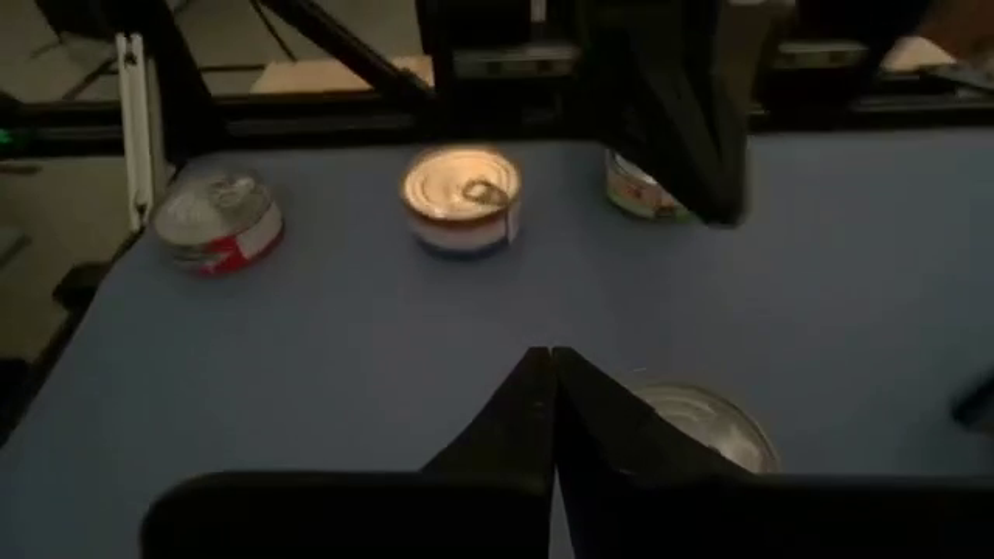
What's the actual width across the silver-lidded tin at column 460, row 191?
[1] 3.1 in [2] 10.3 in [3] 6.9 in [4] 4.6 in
[1]
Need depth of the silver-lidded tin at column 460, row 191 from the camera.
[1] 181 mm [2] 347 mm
[2]
